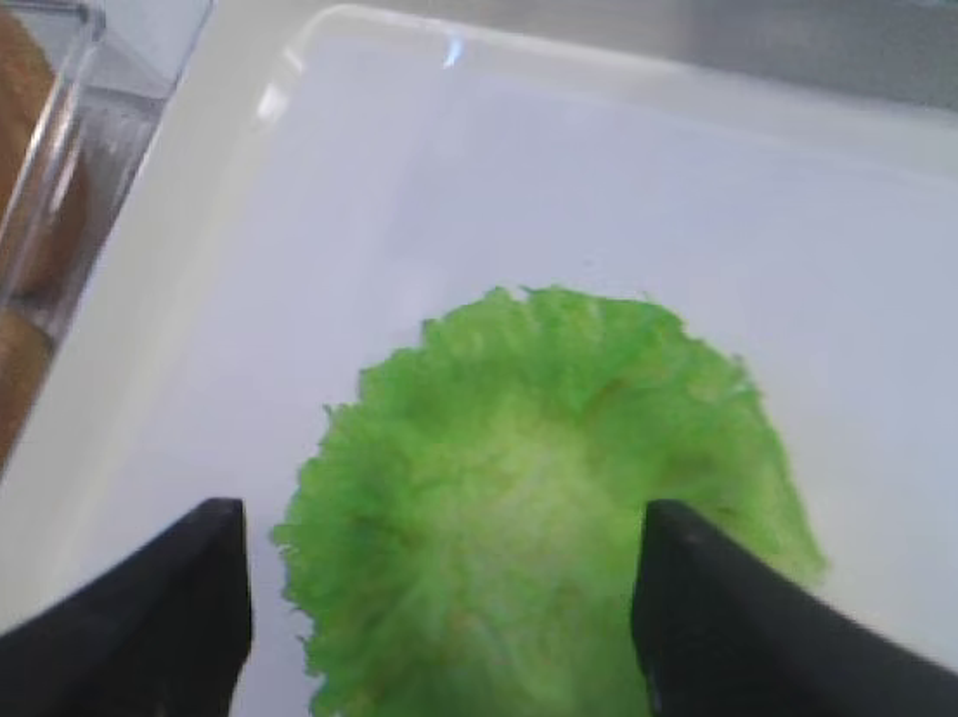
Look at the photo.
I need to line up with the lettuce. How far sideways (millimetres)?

right 4 millimetres

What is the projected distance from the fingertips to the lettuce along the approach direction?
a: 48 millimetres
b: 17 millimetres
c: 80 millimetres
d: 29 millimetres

a

